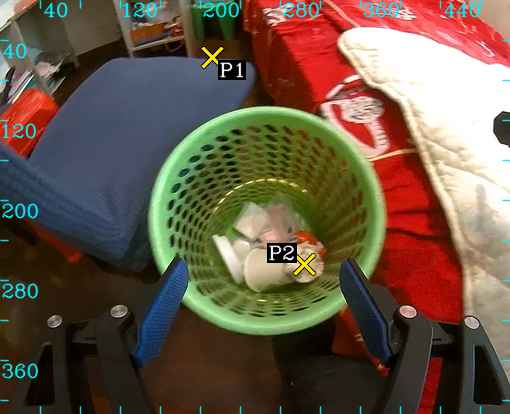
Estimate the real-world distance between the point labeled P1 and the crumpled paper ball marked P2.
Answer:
Straight line: 51.5 inches.
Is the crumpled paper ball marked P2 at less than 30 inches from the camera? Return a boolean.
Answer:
true
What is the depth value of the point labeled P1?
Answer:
47.2 inches, roughly.
